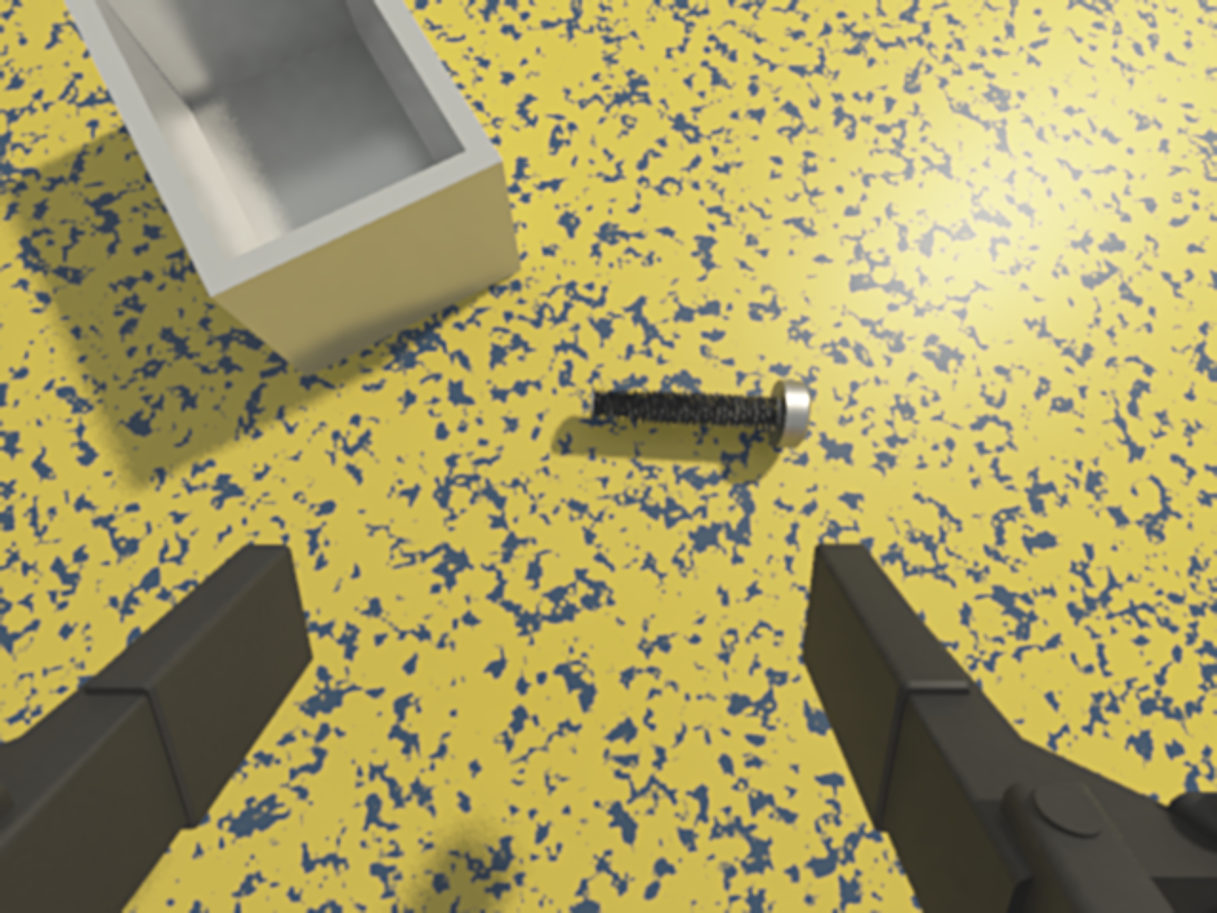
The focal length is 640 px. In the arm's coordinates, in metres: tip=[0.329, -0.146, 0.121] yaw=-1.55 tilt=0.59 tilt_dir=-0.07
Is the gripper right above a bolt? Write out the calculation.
Bolt: pixel (715, 409)
Where the gripper would land: (565, 604)
Error right in the picture ≈ 0.040 m
Error up in the picture ≈ 0.052 m
Picture right, in the arm's axes = (cos(yaw), sin(yaw)) = (cos(-1.55), sin(-1.55)) = (0.021, -1.000)
Picture up, in the arm's axes = (-sin(yaw), cos(yaw)) = (1.000, 0.021)
Move = error right × picture right + error up × picture up = 0.040 × (0.021, -1.000) + 0.052 × (1.000, 0.021) = (0.053, -0.039) m
Target = tip + move = (0.329, -0.146) + (0.053, -0.039) = (0.382, -0.185) m
Length of the move = √(0.053² + (-0.039)²) = 0.066 m
Lined up (within 0.02 m)? 0.066 ≥ 0.02, so no
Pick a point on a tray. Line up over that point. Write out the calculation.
Tray: pixel (307, 158)
Where the gripper would land: (565, 604)
Error right in the picture ≈ -0.082 m
Error up in the picture ≈ 0.135 m
Picture right, in the arm's axes = (cos(yaw), sin(yaw)) = (cos(-1.55), sin(-1.55)) = (0.021, -1.000)
Picture up, in the arm's axes = (-sin(yaw), cos(yaw)) = (1.000, 0.021)
Move = error right × picture right + error up × picture up = -0.082 × (0.021, -1.000) + 0.135 × (1.000, 0.021) = (0.133, 0.085) m
Target = tip + move = (0.329, -0.146) + (0.133, 0.085) = (0.462, -0.061) m
Length of the move = √(0.133² + 0.085²) = 0.158 m
Already lined up (within 0.02 m)? 0.158 ≥ 0.02, so no
